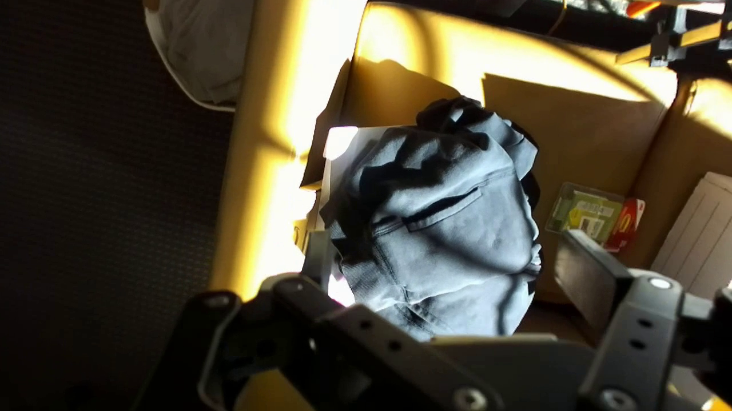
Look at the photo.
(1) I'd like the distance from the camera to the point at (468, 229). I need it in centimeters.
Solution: 55.9 cm.
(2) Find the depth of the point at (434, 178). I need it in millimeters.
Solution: 527 mm.
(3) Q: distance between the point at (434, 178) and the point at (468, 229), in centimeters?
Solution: 8.7 cm.
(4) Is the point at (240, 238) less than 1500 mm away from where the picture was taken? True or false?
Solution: True.
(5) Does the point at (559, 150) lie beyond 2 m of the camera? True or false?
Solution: False.
